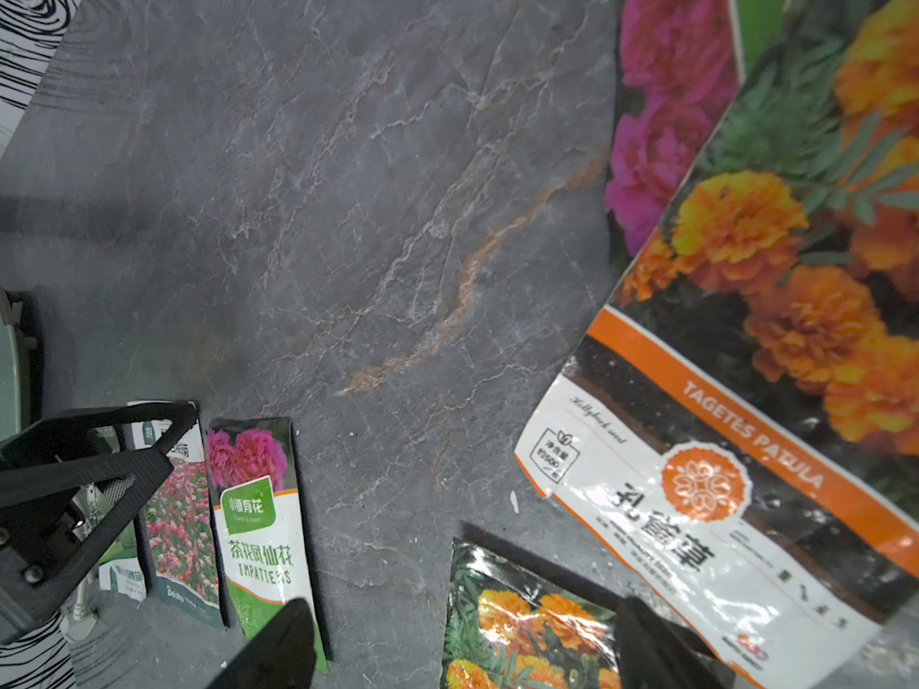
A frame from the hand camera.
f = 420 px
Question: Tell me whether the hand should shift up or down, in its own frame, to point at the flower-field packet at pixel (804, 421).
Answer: up

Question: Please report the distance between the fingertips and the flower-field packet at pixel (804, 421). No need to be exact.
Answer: 4 inches

